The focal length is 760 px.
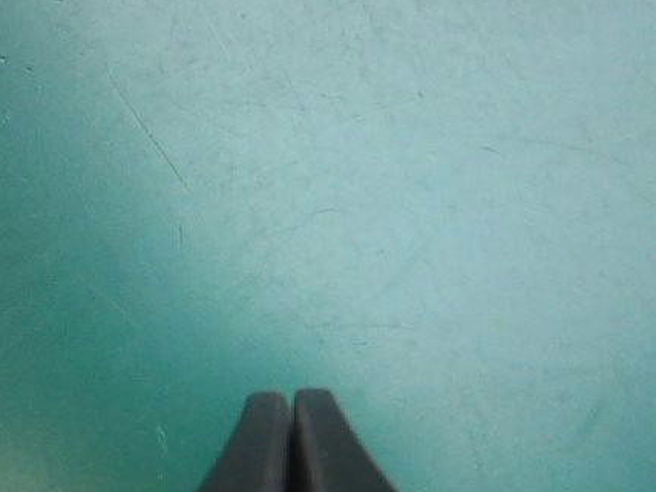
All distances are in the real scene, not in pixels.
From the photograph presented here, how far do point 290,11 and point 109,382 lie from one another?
14.8 centimetres

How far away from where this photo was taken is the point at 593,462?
0.26 metres

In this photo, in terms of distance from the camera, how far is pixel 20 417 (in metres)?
0.25

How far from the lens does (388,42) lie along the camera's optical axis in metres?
0.28

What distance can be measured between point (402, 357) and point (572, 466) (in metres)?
0.07

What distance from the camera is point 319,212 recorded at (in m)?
0.27

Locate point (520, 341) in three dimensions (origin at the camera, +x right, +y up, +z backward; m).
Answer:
(0.065, -0.033, -0.264)

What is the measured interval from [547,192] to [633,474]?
9.8 cm

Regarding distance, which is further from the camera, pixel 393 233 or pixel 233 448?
pixel 393 233

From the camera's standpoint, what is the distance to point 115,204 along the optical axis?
0.27 metres

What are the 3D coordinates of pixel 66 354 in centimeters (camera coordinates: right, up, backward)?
(-8.9, -3.7, -25.5)

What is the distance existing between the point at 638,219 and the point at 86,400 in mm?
200

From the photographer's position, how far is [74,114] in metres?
0.27

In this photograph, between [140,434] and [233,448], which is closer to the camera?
[233,448]

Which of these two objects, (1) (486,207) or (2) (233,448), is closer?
(2) (233,448)

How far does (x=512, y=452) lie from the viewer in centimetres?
25.7

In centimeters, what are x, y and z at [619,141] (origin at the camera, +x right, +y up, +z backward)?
(10.3, 3.7, -27.7)

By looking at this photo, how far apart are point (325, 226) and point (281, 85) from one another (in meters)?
0.06

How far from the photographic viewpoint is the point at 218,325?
10.22 inches

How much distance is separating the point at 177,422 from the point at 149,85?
121 millimetres

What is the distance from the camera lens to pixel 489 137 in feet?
0.90
